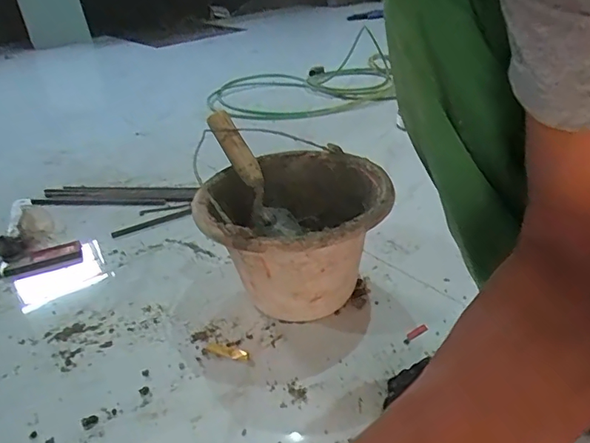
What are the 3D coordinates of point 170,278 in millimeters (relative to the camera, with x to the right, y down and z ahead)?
(-192, 88, 744)

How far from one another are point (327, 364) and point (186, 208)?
1.559 feet

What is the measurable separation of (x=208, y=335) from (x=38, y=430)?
0.692ft

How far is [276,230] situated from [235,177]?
0.326 feet

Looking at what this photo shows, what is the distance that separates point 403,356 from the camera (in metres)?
0.58

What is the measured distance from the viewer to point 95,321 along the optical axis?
25.92 inches

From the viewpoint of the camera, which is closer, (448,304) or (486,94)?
(486,94)

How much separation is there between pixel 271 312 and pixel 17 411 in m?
0.31

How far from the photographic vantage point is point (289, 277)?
577mm

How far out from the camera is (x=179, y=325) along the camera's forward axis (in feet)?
2.11

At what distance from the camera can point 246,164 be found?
69.0 centimetres

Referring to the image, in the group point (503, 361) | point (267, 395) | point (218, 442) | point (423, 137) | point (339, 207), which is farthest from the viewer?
point (339, 207)

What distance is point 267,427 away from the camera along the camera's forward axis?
1.669ft

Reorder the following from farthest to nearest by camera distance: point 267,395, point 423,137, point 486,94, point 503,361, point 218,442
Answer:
point 267,395 → point 218,442 → point 423,137 → point 486,94 → point 503,361

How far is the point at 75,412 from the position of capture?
0.53 m

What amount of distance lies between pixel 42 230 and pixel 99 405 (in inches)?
15.64

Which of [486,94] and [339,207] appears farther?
[339,207]

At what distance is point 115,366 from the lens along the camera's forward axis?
58.7 cm

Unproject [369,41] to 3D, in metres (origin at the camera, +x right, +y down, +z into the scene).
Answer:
(0.306, -0.745, 1.990)

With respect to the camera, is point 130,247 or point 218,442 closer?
point 218,442

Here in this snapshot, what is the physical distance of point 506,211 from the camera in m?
0.37

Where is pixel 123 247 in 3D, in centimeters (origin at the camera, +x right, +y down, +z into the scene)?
(-29.0, 4.3, 81.6)

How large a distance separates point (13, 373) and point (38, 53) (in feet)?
3.32
